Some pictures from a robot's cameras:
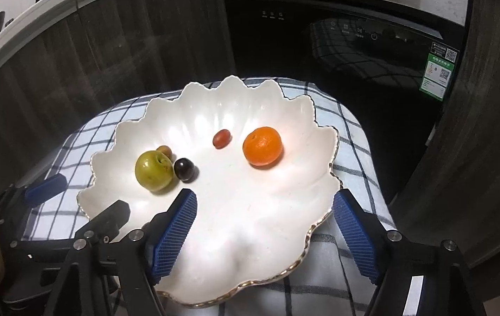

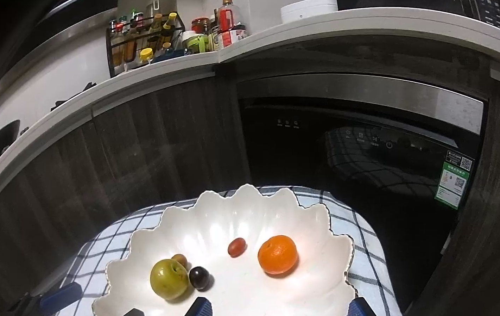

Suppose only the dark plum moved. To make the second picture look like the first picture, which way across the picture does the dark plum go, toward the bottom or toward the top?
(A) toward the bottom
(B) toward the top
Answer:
(B)
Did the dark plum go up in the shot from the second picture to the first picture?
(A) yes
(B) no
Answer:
(A)
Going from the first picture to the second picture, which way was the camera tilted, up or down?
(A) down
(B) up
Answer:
(B)
